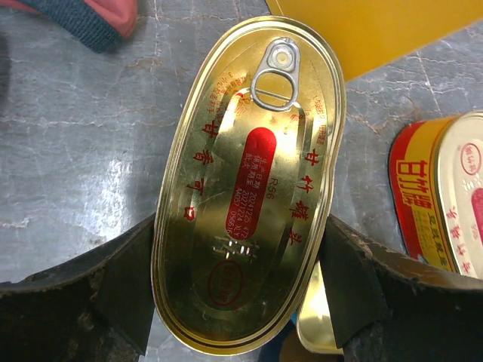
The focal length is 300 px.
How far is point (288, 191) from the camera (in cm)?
13.0
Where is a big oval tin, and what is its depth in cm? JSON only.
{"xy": [245, 197], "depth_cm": 12.8}
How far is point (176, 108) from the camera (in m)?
0.173
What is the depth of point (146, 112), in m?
0.169
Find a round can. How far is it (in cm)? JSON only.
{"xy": [435, 158], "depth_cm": 17.0}
